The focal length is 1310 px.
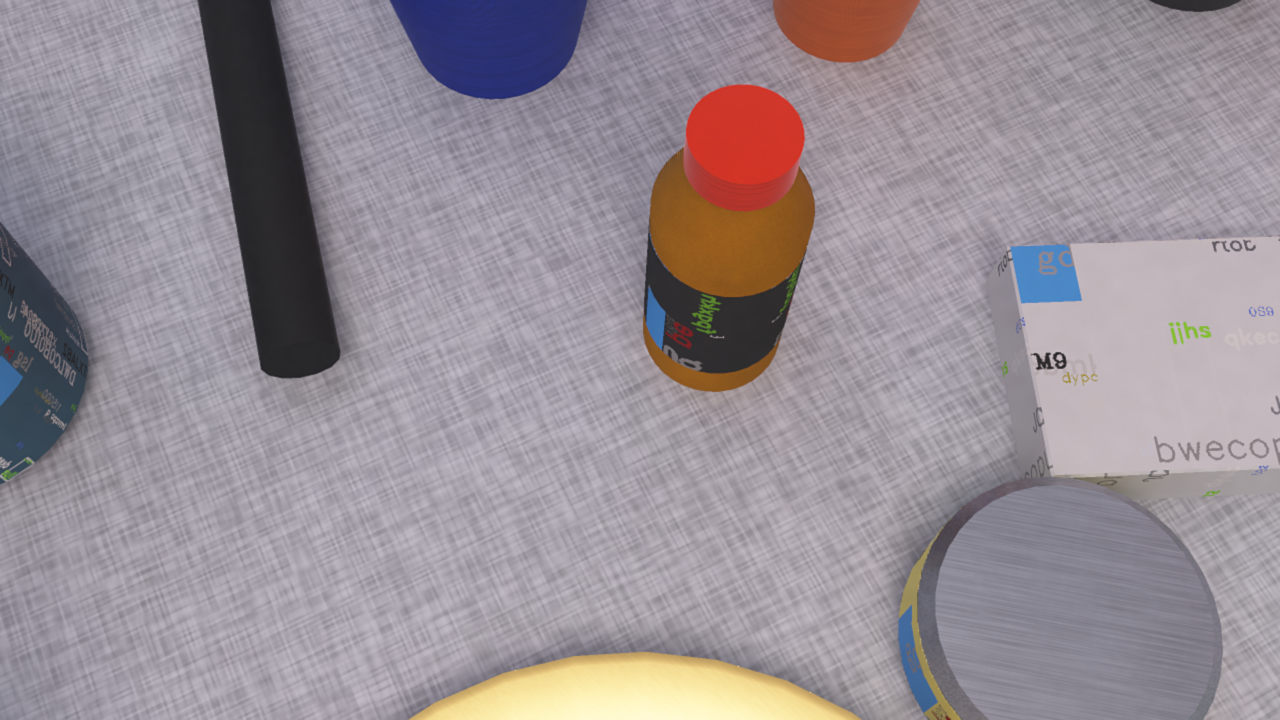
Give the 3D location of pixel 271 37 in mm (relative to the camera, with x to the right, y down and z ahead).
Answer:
(-128, -112, 455)

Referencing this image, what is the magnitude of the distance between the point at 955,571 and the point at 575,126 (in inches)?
8.10

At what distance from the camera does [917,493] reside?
0.413m

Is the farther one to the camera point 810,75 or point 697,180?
point 810,75

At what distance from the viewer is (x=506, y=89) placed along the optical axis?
18.24 inches

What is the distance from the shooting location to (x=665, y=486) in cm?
41.2

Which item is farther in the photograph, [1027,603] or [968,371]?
[968,371]

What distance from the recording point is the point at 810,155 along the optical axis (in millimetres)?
463

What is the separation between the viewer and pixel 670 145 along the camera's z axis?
1.521 feet

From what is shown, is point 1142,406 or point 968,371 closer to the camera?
point 1142,406

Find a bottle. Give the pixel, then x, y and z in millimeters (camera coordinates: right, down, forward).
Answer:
[727, 240], at (23, -31, 345)

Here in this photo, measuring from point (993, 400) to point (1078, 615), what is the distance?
0.283 feet

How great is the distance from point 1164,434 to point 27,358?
0.334 meters

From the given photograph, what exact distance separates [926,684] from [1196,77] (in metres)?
0.257

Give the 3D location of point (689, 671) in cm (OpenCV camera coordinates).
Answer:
(1.4, 8.8, 37.0)

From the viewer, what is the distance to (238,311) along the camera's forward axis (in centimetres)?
43.3

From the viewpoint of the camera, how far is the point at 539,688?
36.7cm

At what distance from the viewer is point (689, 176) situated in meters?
0.337
